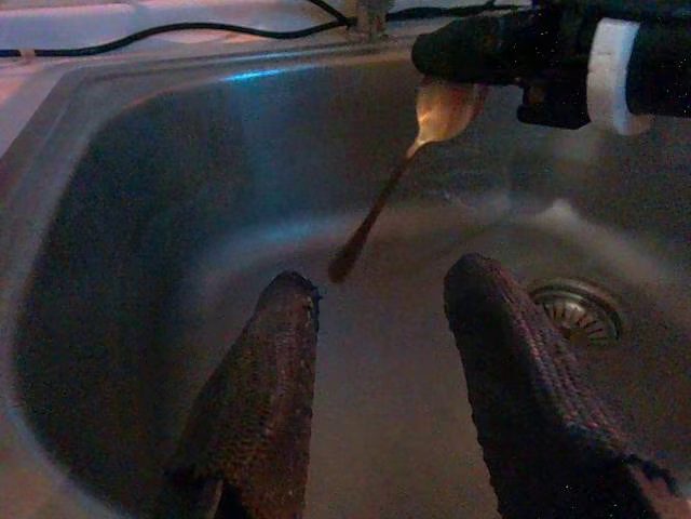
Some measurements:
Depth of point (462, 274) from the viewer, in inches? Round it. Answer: 4
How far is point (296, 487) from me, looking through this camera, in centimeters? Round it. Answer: 7
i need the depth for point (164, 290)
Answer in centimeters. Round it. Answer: 31
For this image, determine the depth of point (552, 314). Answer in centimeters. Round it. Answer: 41
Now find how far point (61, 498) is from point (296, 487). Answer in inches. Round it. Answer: 3
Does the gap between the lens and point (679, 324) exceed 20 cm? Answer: Yes.
